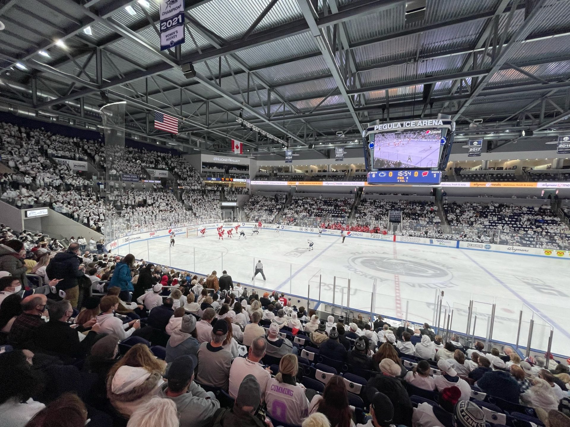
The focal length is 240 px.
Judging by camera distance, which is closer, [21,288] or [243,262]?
[21,288]

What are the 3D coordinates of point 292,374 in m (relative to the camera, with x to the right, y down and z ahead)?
(0.07, 1.58, 2.36)

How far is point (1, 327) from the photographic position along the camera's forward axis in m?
2.80

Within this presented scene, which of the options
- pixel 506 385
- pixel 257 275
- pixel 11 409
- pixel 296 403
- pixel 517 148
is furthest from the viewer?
pixel 517 148

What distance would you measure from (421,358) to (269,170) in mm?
42681

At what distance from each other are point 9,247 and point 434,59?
15357 mm

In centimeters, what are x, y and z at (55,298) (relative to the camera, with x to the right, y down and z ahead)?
(-445, 165, 466)

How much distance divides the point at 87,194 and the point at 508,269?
32240mm

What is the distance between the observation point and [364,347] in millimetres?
3885

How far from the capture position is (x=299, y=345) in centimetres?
482

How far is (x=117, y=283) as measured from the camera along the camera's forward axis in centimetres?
542

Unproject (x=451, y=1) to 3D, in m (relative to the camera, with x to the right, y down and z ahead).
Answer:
(4.89, -6.25, 7.07)

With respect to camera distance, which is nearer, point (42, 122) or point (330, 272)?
point (330, 272)

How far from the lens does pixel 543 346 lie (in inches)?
253

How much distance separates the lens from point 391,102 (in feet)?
50.2

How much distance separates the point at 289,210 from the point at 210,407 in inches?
1350

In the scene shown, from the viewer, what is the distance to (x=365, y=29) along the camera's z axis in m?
8.43

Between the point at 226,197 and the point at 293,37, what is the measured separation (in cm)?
3124

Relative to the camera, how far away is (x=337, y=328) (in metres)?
4.82

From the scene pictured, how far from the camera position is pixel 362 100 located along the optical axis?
1520cm

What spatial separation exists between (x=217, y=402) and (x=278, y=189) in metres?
40.4

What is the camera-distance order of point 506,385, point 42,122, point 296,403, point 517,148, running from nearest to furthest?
point 296,403 < point 506,385 < point 42,122 < point 517,148

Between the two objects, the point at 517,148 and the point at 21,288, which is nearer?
the point at 21,288
